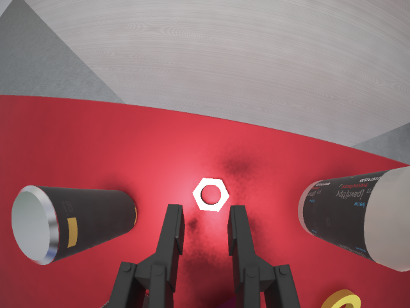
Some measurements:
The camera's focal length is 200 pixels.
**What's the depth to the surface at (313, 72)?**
That's 44.3 centimeters.

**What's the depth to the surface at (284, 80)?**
That's 51.9 centimeters.

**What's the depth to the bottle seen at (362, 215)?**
That's 9.5 centimeters.

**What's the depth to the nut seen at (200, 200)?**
That's 20.0 centimeters.

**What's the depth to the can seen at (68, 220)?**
That's 10.3 centimeters.

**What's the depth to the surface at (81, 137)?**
That's 24.1 centimeters.

